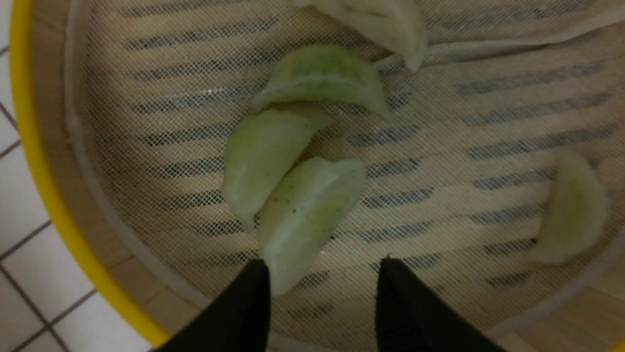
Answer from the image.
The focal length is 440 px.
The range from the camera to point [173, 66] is nineteen centimetres.
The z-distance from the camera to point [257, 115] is eighteen centimetres.
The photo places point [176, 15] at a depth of nineteen centimetres.
